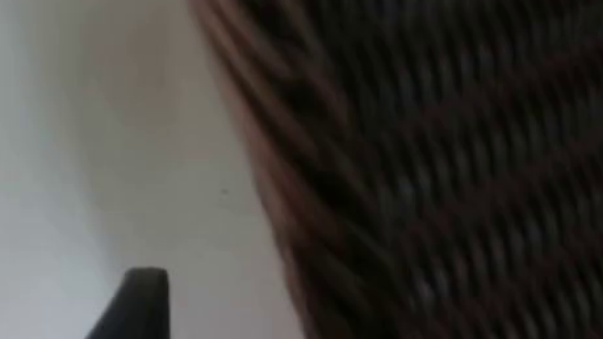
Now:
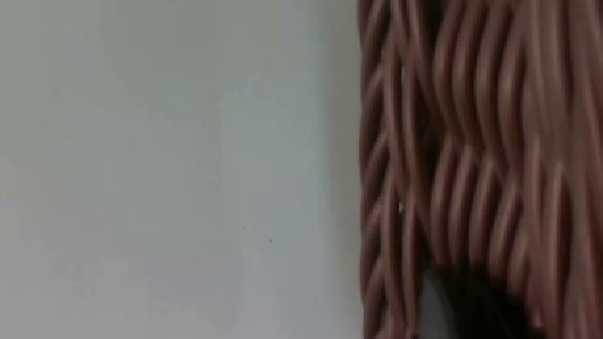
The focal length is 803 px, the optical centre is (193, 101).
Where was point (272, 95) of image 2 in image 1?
out of view
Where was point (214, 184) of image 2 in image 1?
out of view
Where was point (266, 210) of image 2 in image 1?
out of view
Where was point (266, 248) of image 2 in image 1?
out of view
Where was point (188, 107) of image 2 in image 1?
out of view
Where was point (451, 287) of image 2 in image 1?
on the gripper
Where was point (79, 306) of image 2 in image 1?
out of view
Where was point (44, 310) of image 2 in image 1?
out of view
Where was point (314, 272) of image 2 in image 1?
out of view
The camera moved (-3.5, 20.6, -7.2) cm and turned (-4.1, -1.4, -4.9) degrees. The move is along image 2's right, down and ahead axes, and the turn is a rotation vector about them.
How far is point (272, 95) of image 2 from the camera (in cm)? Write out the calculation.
In image 1: out of view, so can't triangulate
Estimated depth ≈ 26.9 cm
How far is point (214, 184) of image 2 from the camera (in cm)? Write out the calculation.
In image 1: out of view, so can't triangulate
Estimated depth ≈ 26.5 cm
